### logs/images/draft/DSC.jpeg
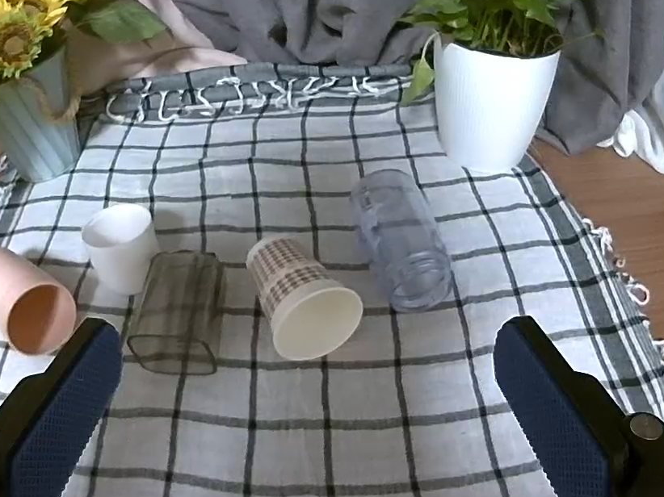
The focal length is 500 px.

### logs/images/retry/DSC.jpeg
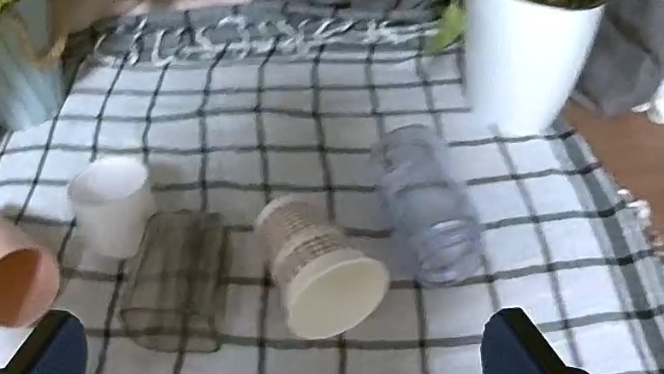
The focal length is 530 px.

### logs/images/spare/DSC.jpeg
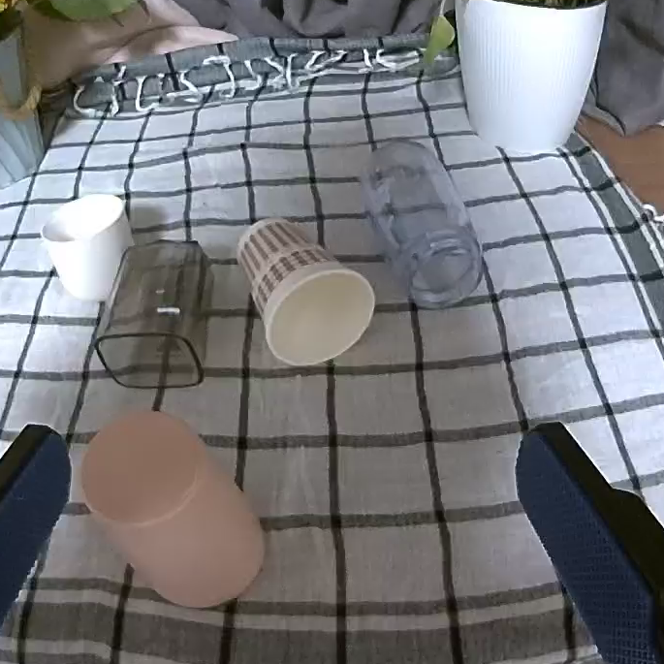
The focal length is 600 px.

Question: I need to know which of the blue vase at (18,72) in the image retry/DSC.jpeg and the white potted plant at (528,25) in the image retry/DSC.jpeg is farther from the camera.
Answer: The blue vase

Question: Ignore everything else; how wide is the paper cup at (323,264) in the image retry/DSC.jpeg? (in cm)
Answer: 6.4 centimeters

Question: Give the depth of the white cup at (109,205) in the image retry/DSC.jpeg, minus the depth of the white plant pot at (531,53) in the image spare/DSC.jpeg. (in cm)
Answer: -7.4 centimeters

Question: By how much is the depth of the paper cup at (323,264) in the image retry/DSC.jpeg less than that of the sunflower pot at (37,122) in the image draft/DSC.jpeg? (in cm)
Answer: 19.6 centimeters

